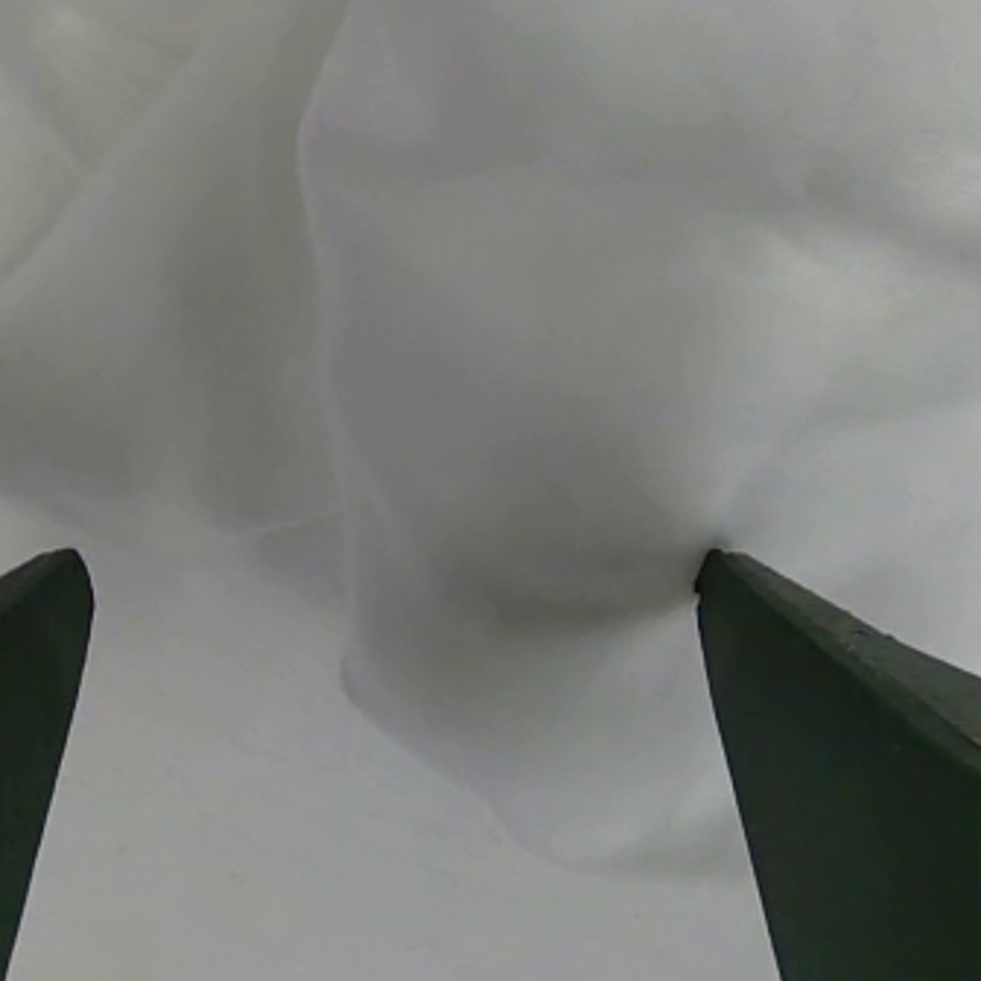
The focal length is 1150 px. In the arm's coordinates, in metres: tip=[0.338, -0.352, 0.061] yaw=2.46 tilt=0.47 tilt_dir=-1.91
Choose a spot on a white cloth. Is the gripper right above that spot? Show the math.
White cloth: pixel (813, 121)
Going straight down, the gripper lands at: (407, 515)
Gap right in the picture ≈ 0.048 m
Gap up in the picture ≈ 0.057 m
Picture right, in the arm's axes = (cos(yaw), sin(yaw)) = (cos(2.46), sin(2.46)) = (-0.777, 0.630)
Picture up, in the arm's axes = (-sin(yaw), cos(yaw)) = (-0.630, -0.777)
Move = gap right × picture right + gap up × picture up = 0.048 × (-0.777, 0.630) + 0.057 × (-0.630, -0.777) = (-0.073, -0.014) m
Goal = tip + move = (0.338, -0.352) + (-0.073, -0.014) = (0.265, -0.366) m
Distance to move = √((-0.073)² + (-0.014)²) = 0.074 m
Lined up (within 0.02 m)? 0.074 ≥ 0.02, so no
